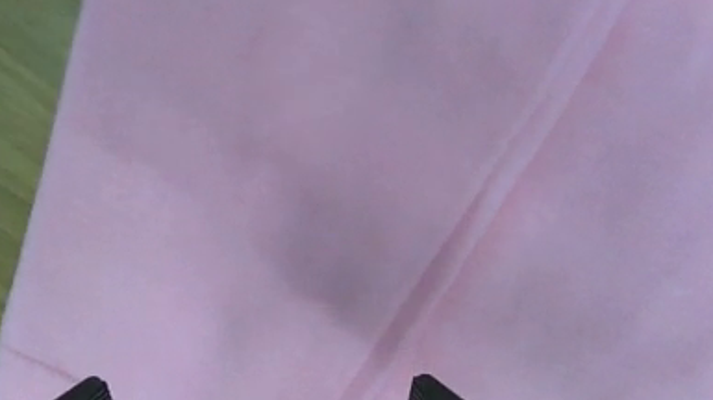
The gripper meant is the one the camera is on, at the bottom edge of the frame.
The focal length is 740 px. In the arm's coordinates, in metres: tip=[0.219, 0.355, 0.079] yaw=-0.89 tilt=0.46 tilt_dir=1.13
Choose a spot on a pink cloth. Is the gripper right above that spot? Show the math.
Pink cloth: at (504, 121)
Spot straight below the gripper: (312, 266)
Error right in the picture: about 0.047 m
Error up in the picture: about 0.043 m
Picture right, in the arm's axes = (cos(yaw), sin(yaw)) = (cos(-0.89), sin(-0.89)) = (0.629, -0.777)
Picture up, in the arm's axes = (-sin(yaw), cos(yaw)) = (0.777, 0.629)
Move = error right * picture right + error up * picture up = 0.047 * (0.629, -0.777) + 0.043 * (0.777, 0.629) = (0.063, -0.009) m
New position = tip + move = (0.219, 0.355) + (0.063, -0.009) = (0.282, 0.346) m
Length of the move = sqrt(0.063^2 + (-0.009)^2) = 0.064 m
Lined up (within 0.02 m)? 0.064 >= 0.02, so no
